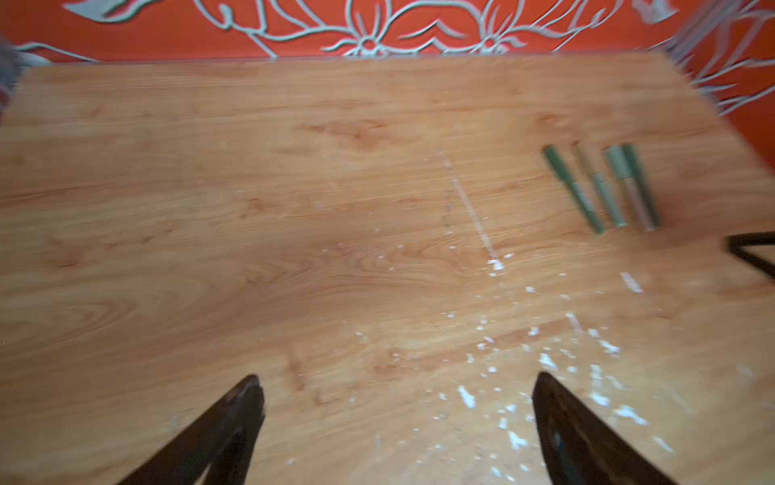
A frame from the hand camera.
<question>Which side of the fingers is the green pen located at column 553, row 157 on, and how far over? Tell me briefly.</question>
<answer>0.244 m to the right, more or less.</answer>
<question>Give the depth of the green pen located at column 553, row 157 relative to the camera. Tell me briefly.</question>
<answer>0.413 m from the camera.</answer>
